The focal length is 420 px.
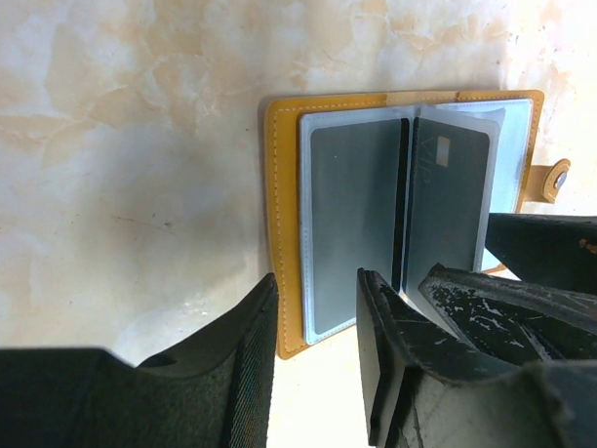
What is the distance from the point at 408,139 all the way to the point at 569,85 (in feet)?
0.532

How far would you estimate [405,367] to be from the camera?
7.4cm

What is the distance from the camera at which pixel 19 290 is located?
119 mm

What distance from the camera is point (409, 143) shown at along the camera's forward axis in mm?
186

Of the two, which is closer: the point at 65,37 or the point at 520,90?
the point at 65,37

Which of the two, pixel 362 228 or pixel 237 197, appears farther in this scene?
pixel 362 228

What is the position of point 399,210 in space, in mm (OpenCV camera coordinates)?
(47, -6, 193)

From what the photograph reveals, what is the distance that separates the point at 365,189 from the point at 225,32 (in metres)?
0.082

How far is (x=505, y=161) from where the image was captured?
23.4cm

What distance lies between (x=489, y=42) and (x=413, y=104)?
0.064 metres

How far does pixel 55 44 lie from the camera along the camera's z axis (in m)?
0.108

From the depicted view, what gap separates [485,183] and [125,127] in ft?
0.426

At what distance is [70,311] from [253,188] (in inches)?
2.70

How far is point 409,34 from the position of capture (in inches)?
6.85

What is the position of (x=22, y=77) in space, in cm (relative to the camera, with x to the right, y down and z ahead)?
(-6.7, -3.6, 10.6)

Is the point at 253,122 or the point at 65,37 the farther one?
the point at 253,122

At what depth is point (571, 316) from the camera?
11.1cm

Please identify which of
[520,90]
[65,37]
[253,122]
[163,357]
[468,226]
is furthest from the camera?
[520,90]

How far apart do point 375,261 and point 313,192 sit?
0.165ft

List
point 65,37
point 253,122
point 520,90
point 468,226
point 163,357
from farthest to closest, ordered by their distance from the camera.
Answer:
point 520,90, point 468,226, point 253,122, point 65,37, point 163,357

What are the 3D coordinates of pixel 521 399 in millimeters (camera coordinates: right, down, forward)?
(21, 17, 38)

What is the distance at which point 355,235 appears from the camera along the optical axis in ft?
0.597

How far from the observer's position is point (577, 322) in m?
0.109
